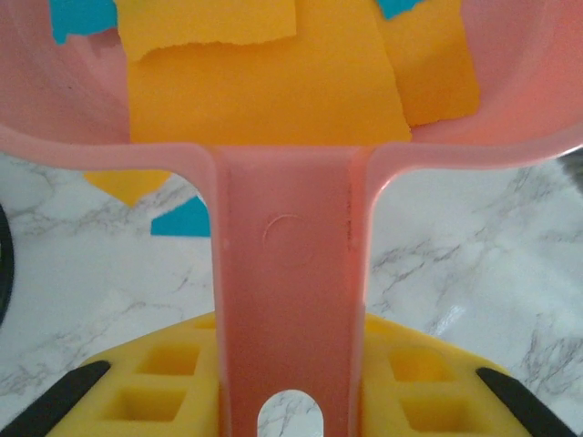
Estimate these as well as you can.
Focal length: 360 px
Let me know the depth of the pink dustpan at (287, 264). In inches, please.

2.4

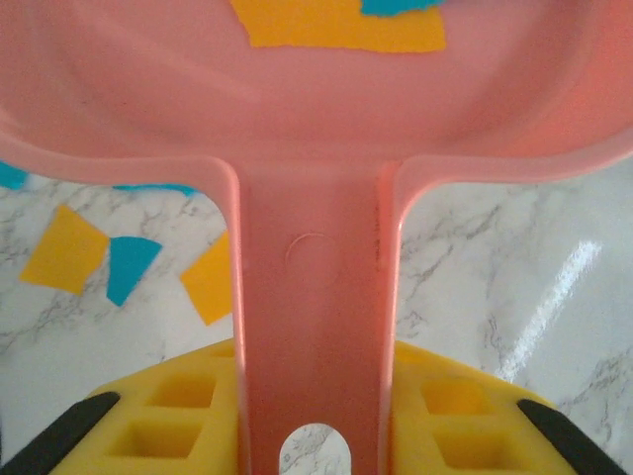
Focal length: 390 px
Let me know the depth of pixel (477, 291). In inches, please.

9.9

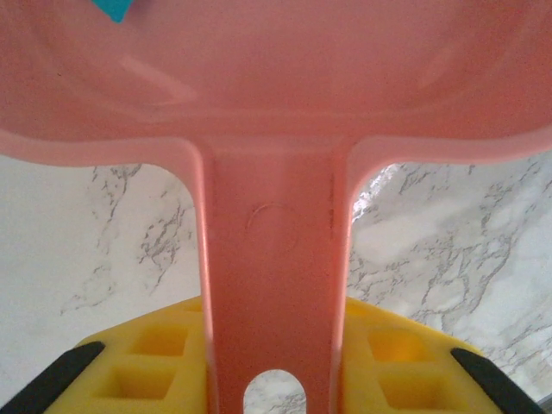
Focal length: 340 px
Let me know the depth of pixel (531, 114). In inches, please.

2.5

